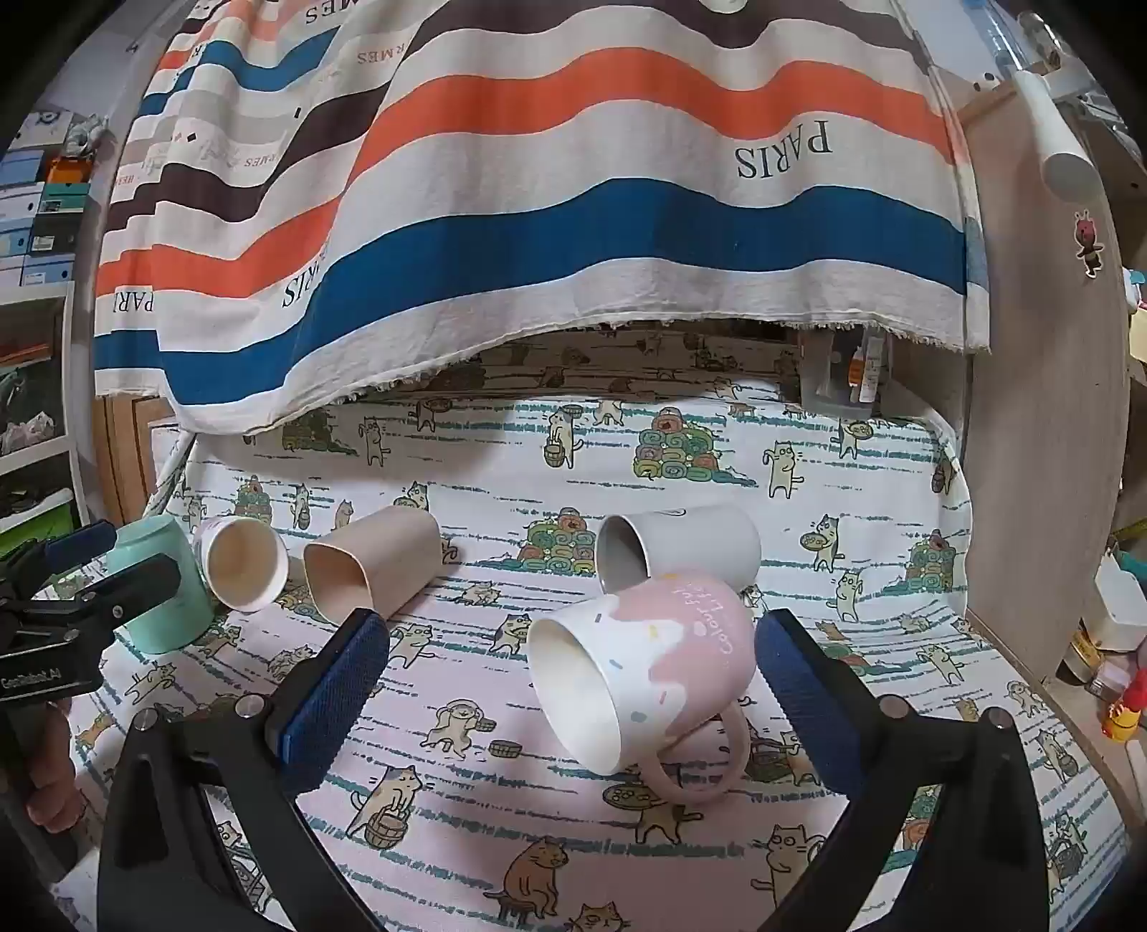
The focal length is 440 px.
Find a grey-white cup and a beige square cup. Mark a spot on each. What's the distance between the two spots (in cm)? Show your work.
Grey-white cup: pixel (710, 538), depth ~ 30.2 cm
Beige square cup: pixel (376, 561), depth ~ 28.0 cm
Difference in the image plane ~ 23.4 cm
Depth difference = 30.2 - 28.0 = 2.2 cm
Total distance = sqrt(difference in the image plane**2 + depth difference**2) = sqrt(23.4**2 + 2.2**2) = 23.5 cm
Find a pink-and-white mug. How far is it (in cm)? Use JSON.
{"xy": [631, 671], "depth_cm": 15.7}
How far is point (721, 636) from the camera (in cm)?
18.0
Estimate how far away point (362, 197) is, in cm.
26.5
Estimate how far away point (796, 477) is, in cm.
35.6
